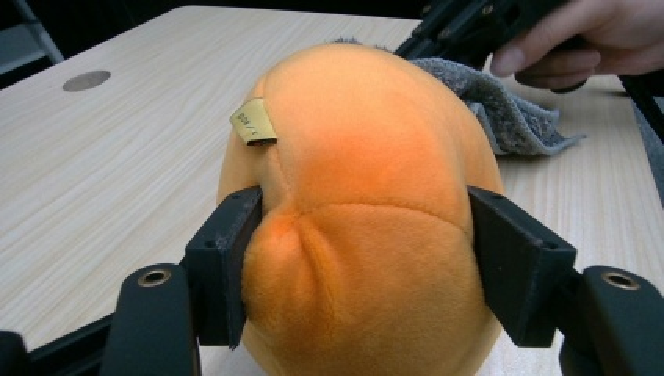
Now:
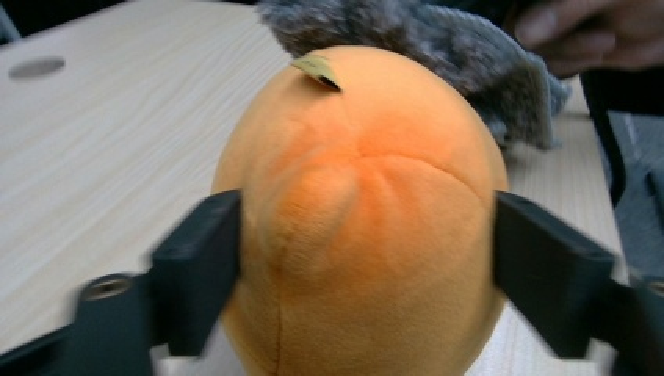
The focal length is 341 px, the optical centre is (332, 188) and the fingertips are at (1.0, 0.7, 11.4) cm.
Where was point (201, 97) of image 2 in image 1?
[237, 97]
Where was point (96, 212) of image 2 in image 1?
[149, 205]
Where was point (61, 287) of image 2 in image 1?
[125, 272]
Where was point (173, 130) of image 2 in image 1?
[213, 129]
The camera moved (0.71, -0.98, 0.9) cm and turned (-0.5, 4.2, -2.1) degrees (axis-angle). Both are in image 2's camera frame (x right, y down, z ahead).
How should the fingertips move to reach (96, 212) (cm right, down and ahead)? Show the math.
Match in image 1: (149, 205)
Lens distortion: small, but the point shifts too little to triangulate reliably
Estimated depth ≈ 21.0 cm
Right of the camera ≈ -14.7 cm
Down from the camera ≈ 1.5 cm
Offset = (right, down, depth) - fingertips = (-14.7, 1.5, 21.0) - (1.0, 0.7, 11.4) = (-15.7, 0.8, 9.6) cm
If I closed now, would that point be between the fingertips? no
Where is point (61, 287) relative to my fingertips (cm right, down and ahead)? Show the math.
Match in image 1: (125, 272)
Lens distortion: small
Without the rotation = (125, 272) rotated by (0.5, -4.2, 2.1) degrees = (87, 264)
Shift in x = 87 - 61 = 26 px
Pixels from centre = 87 - 332 = -245 px
Depth = (focal length × move right - pixels from centre × move ahead) / shift = (341 × 0.71 - (-245) × 0.9) / 26 = (242.11 - (-220.5)) / 26 = 462.61 / 26 = 17.8 cm
Right of the camera ≈ -14.3 cm
Down from the camera ≈ 5.2 cm
Offset = (right, down, depth) - fingertips = (-14.3, 5.2, 17.8) - (1.0, 0.7, 11.4) = (-15.3, 4.5, 6.4) cm
If I closed now, would that point be between the fingertips? no
